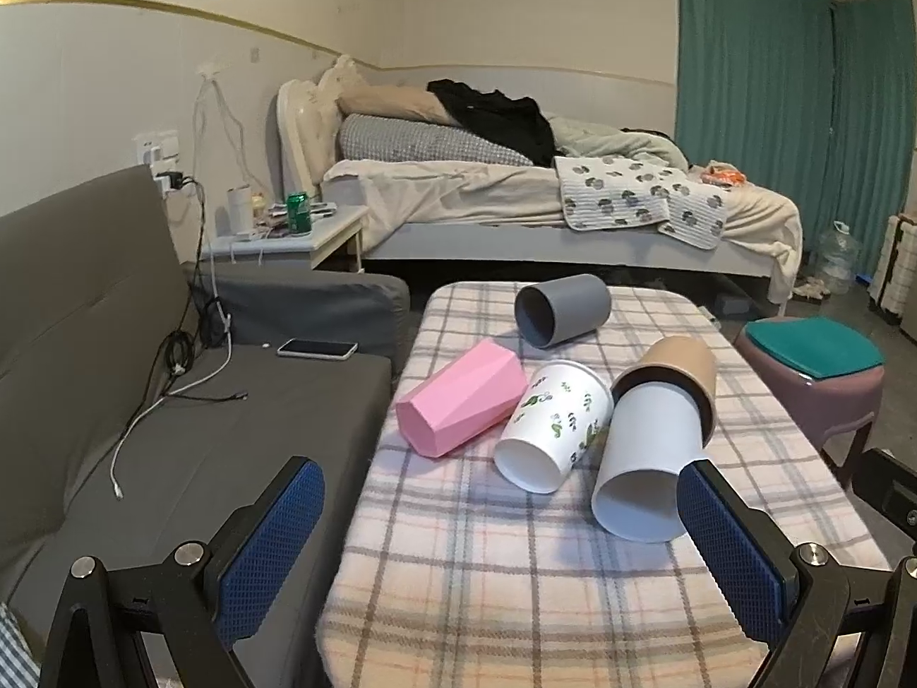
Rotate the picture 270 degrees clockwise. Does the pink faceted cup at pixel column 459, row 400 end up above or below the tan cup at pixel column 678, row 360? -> Below
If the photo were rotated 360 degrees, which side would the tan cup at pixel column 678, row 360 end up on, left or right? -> Right
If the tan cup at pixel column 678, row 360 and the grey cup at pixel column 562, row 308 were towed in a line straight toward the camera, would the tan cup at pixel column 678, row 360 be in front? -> Yes
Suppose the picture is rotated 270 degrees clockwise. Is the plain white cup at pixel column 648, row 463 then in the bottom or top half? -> Top
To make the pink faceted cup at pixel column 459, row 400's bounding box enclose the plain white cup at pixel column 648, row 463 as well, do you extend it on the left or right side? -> Right
